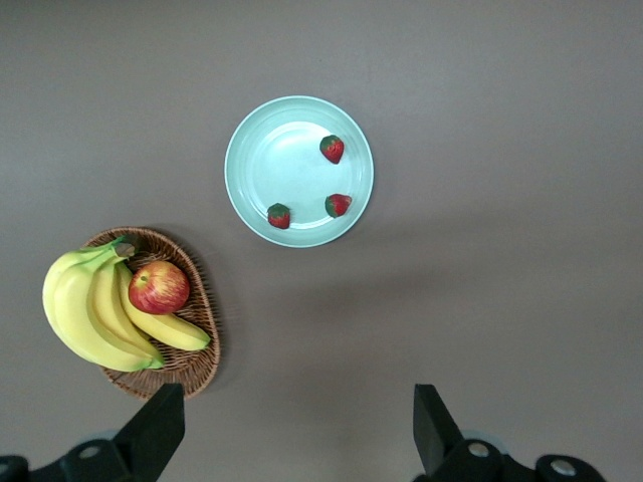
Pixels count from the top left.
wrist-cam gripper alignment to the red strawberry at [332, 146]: Right by 1.9 centimeters / up by 15.9 centimeters
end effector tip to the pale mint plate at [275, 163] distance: 40.8 centimeters
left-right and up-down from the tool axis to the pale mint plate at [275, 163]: Left by 5.7 centimeters / up by 14.1 centimeters
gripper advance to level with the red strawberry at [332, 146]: 34.8 centimeters
